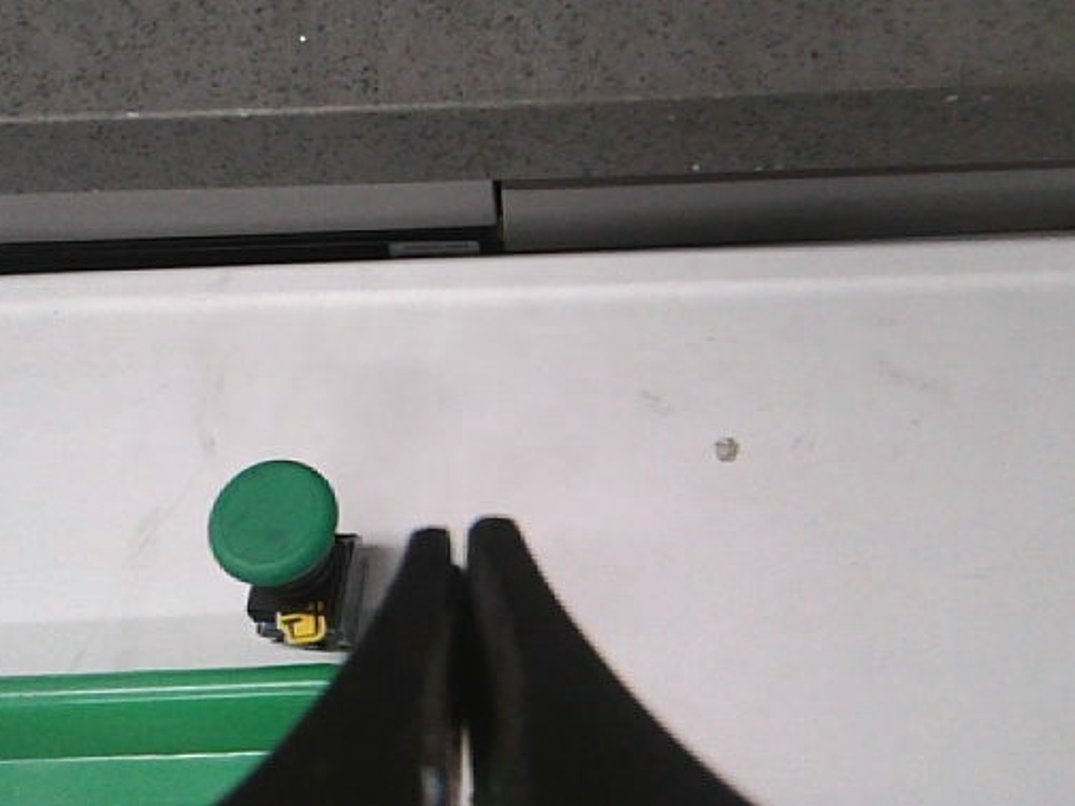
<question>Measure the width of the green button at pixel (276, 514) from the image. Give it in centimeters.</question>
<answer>3.6</answer>
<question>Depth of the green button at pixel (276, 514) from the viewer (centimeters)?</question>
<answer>30.4</answer>
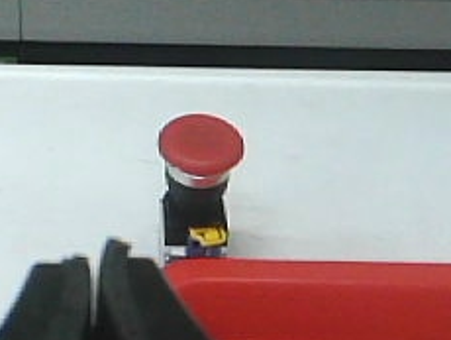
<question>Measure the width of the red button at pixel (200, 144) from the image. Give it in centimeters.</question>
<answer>3.7</answer>
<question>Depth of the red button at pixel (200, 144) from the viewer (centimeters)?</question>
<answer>42.6</answer>
